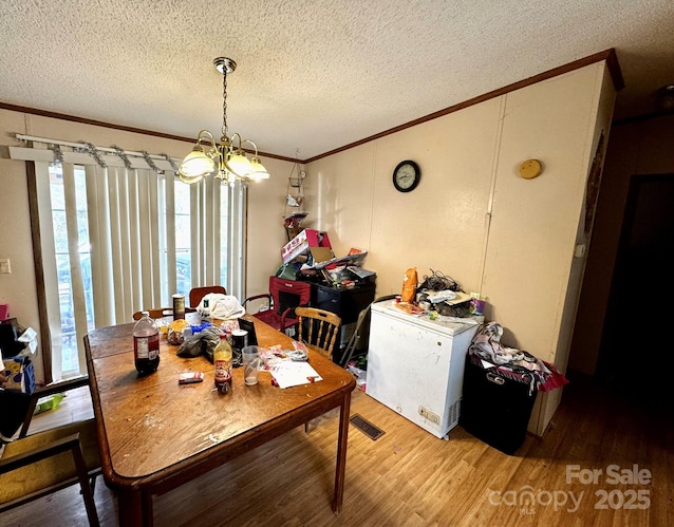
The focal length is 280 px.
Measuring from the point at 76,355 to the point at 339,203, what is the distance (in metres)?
3.05

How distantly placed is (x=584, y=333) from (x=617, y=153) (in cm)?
178

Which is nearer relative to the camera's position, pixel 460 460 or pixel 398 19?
pixel 398 19

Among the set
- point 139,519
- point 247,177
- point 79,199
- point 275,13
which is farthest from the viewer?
point 79,199

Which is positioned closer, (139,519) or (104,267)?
(139,519)

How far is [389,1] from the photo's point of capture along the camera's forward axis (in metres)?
1.23

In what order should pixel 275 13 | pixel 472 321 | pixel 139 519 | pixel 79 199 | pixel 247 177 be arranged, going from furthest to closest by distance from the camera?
1. pixel 79 199
2. pixel 472 321
3. pixel 247 177
4. pixel 275 13
5. pixel 139 519

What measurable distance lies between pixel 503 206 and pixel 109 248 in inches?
136

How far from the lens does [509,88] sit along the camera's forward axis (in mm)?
1950

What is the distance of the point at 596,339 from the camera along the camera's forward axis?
2.82 metres

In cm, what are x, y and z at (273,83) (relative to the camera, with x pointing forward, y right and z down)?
(190, -44, -123)

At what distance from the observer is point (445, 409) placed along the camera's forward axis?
1943mm

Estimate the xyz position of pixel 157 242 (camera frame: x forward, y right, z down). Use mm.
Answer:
(2885, -1852, -218)

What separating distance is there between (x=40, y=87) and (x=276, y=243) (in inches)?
96.8

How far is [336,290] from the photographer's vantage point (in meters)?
2.77

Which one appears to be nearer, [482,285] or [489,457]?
[489,457]

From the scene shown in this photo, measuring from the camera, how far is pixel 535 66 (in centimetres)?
172

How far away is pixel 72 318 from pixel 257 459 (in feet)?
7.25

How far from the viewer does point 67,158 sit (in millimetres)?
2372

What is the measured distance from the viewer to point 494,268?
2.12 m

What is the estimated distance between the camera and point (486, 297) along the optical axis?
7.15 feet

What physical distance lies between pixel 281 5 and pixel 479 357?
7.51 feet

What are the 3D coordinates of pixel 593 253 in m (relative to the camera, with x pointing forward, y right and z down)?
(2.82, 2.59, -0.10)
